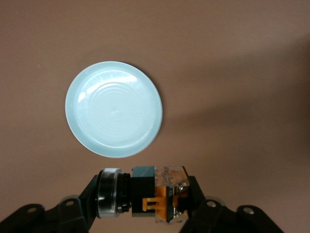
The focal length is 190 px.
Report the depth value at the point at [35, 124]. around 39.0cm
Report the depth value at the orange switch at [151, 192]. around 12.6cm
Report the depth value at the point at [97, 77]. around 35.5cm
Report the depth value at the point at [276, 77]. around 34.6cm
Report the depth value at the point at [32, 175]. around 41.8cm
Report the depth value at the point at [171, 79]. around 35.6cm
